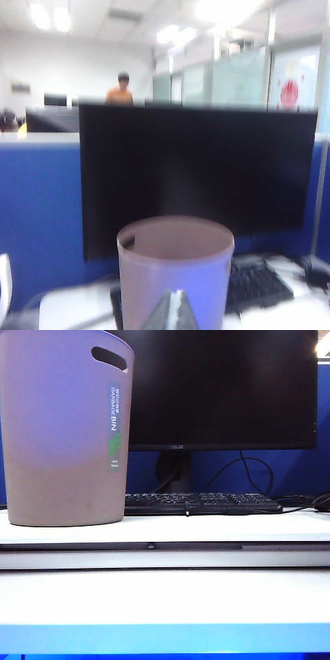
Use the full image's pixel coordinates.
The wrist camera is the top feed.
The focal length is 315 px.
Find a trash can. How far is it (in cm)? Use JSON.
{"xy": [176, 271], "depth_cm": 45.9}
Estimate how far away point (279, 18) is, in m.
3.511
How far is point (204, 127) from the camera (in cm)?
75.5
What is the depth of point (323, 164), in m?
1.155
